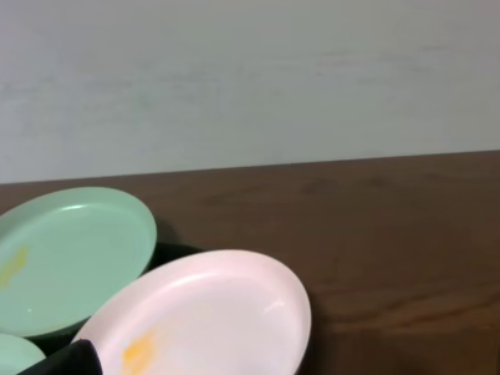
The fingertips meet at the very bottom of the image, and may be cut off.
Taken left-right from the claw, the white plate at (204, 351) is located 63 millimeters to the left.
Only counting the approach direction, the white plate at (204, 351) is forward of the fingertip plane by 160 millimeters.
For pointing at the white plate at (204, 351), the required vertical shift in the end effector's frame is down.
